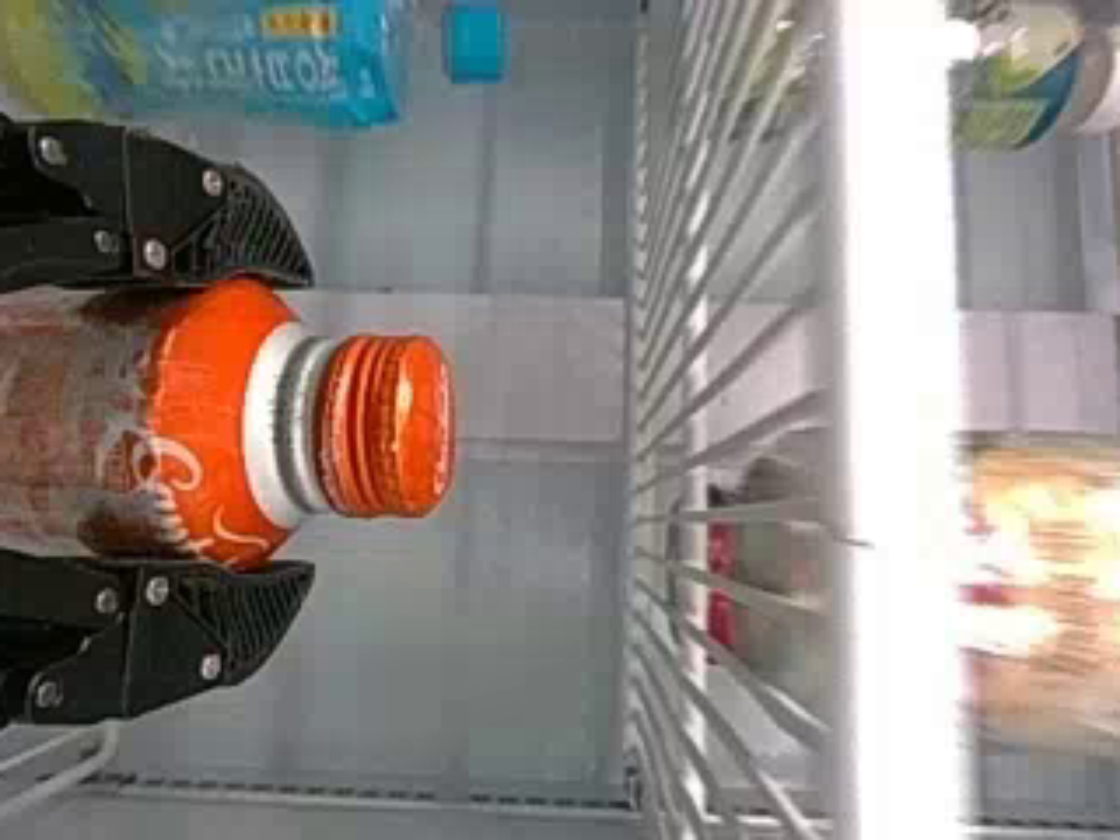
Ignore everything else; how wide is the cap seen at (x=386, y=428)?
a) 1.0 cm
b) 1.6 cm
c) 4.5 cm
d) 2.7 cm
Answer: d) 2.7 cm
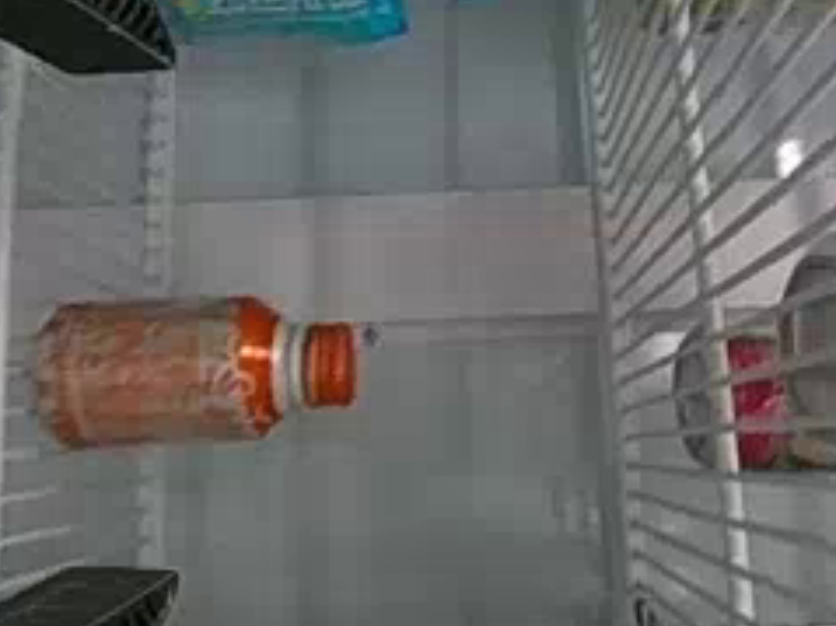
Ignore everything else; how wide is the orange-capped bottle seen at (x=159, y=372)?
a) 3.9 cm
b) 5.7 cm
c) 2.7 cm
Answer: b) 5.7 cm
